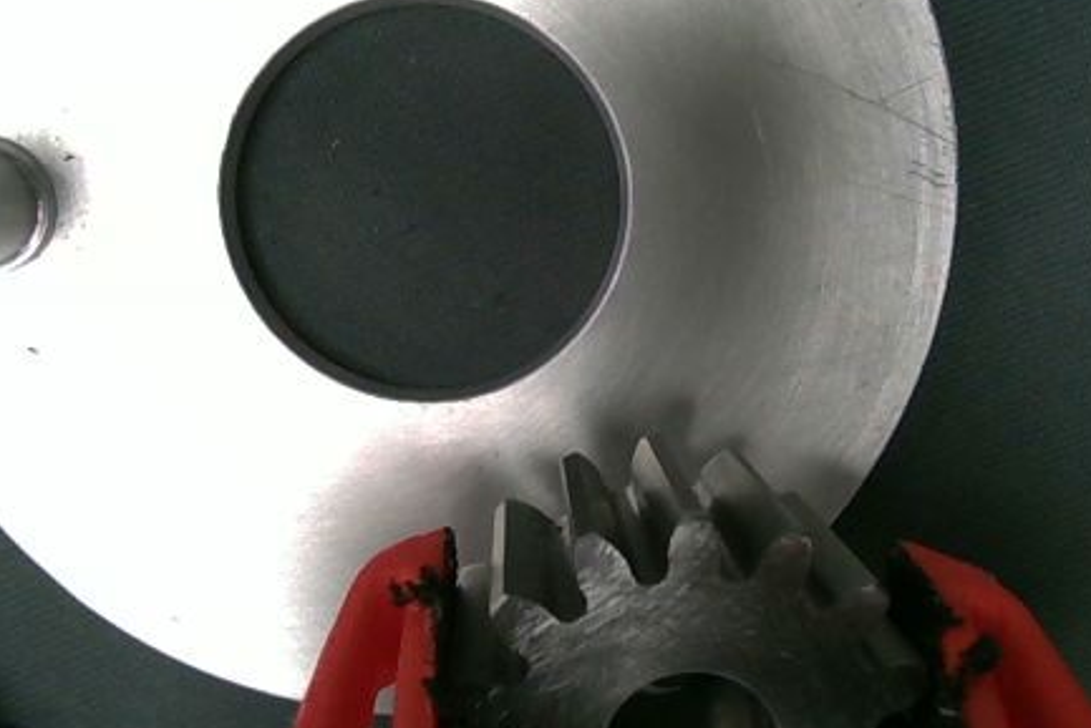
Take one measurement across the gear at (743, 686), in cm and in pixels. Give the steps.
Real span ≈ 3.7 cm
Edges: (471, 682), (919, 690)
Apparent span = √((919 - 471)² + (690 - 682)²) = 448 px
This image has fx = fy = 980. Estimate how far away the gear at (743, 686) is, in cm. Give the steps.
Depth = focal length · real span / apparent span = 980 · 3.7 / 448 = 8.1 cm
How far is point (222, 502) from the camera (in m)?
0.123
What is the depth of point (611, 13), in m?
0.118
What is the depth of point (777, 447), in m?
0.128
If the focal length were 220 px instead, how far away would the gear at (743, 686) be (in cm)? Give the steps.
Depth = focal length · real span / apparent span = 220 · 3.7 / 448 = 1.8 cm
